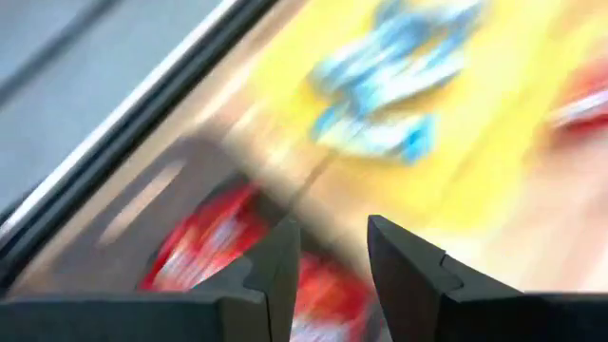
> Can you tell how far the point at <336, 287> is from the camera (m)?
0.235
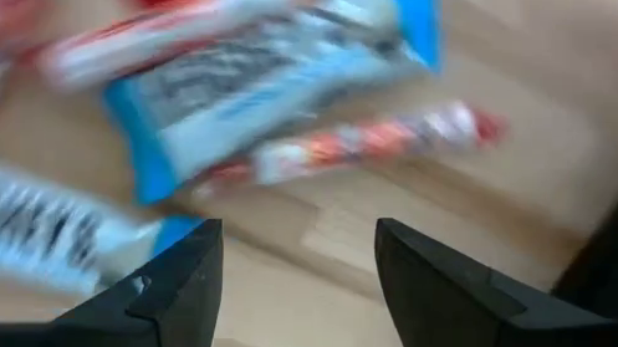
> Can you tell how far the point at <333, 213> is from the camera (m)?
0.134
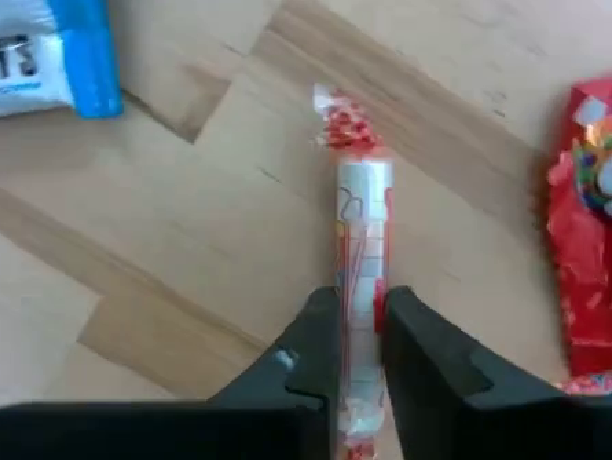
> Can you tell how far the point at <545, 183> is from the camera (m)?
0.102
